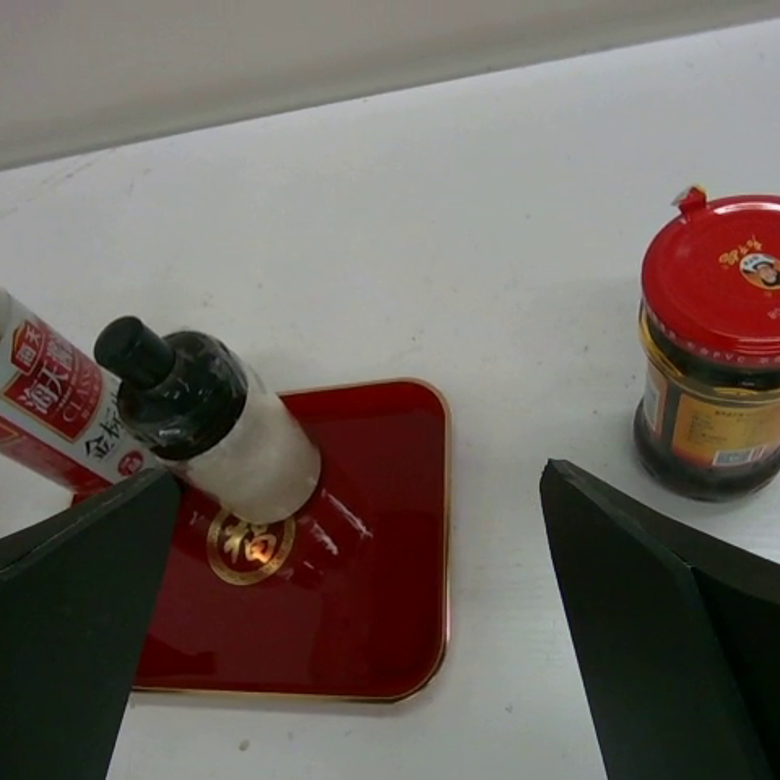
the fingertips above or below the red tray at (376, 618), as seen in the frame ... Above.
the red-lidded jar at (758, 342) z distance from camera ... 19.0 cm.
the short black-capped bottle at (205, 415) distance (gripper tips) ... 14.7 cm.
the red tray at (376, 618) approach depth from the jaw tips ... 3.8 cm.
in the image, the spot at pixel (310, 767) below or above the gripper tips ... Below.
